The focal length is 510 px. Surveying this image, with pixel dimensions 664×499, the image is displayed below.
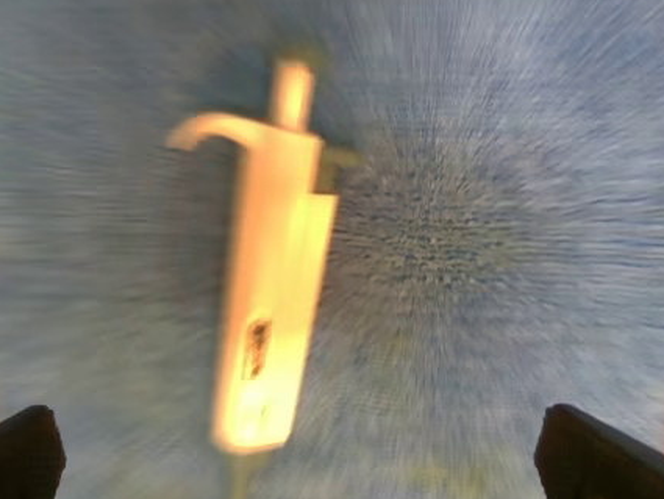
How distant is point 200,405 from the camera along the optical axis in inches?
8.67

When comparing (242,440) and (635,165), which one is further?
(242,440)

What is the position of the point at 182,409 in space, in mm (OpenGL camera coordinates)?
(-67, -71, -221)

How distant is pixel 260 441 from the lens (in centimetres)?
20.9

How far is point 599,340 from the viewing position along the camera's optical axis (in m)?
0.201

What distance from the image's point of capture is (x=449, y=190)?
0.620ft

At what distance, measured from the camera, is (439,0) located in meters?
0.171

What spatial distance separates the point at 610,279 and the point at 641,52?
0.078 metres

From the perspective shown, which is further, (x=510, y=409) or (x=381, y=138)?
(x=510, y=409)

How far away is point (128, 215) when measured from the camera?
19.8cm

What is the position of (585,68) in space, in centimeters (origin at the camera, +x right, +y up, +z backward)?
(8.3, 6.0, -17.5)

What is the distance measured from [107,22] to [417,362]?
0.176 meters

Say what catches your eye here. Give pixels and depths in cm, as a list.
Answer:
- pipette (269, 287): 18.5 cm

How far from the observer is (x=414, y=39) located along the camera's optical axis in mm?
175

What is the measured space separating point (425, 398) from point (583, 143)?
4.44 inches

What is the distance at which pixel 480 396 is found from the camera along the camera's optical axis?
211 mm

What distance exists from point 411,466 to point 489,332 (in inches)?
2.75
